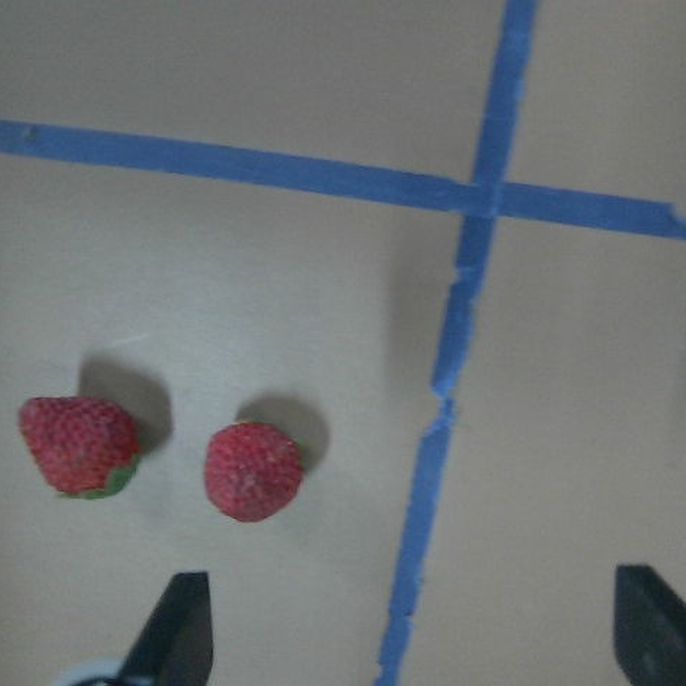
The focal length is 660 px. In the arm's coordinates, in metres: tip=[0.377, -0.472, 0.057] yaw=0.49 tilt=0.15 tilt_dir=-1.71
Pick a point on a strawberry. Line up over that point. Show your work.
Strawberry: at (80, 439)
Where the gripper would land: (412, 477)
Error right in the picture ≈ -0.100 m
Error up in the picture ≈ 0.021 m
Picture right, in the arm's axes = (cos(yaw), sin(yaw)) = (cos(0.49), sin(0.49)) = (0.882, 0.471)
Picture up, in the arm's axes = (-sin(yaw), cos(yaw)) = (-0.471, 0.882)
Move = error right × picture right + error up × picture up = -0.100 × (0.882, 0.471) + 0.021 × (-0.471, 0.882) = (-0.098, -0.029) m
Target = tip + move = (0.377, -0.472) + (-0.098, -0.029) = (0.279, -0.501) m
Length of the move = √((-0.098)² + (-0.029)²) = 0.102 m
Lined up to begin with (within 0.02 m)? 0.102 ≥ 0.02, so no
